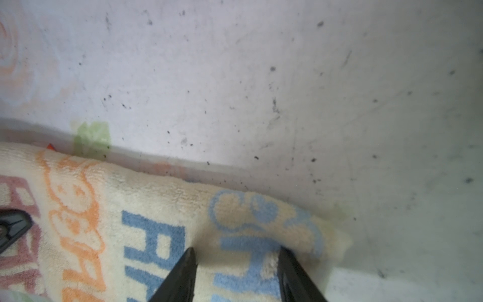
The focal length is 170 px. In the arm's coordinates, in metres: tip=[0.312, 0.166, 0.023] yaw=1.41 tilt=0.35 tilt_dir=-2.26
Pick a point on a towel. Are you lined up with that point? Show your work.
Towel: pixel (118, 220)
Where the gripper would land: (235, 256)
Error right in the picture ≈ -0.076 m
Error up in the picture ≈ 0.010 m
Picture right, in the arm's axes = (cos(yaw), sin(yaw)) = (cos(1.41), sin(1.41)) = (0.160, 0.987)
Picture up, in the arm's axes = (-sin(yaw), cos(yaw)) = (-0.987, 0.160)
Move = error right × picture right + error up × picture up = -0.076 × (0.160, 0.987) + 0.010 × (-0.987, 0.160) = (-0.022, -0.073) m
Goal = tip + move = (0.312, 0.166) + (-0.022, -0.073) = (0.290, 0.093) m
Distance to move = √((-0.022)² + (-0.073)²) = 0.076 m
Lined up (within 0.02 m)? 0.076 ≥ 0.02, so no
